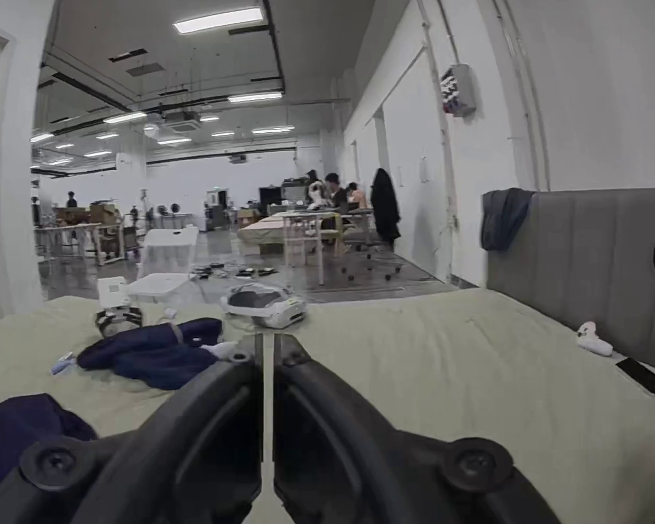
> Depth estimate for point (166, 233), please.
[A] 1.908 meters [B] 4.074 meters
A
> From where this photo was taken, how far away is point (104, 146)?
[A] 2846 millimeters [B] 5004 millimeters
B
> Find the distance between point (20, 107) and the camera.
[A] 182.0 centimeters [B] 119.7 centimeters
B
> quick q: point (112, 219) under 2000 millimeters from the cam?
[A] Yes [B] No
B
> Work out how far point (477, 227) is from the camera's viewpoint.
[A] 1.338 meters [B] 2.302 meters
B
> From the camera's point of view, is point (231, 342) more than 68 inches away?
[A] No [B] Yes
A
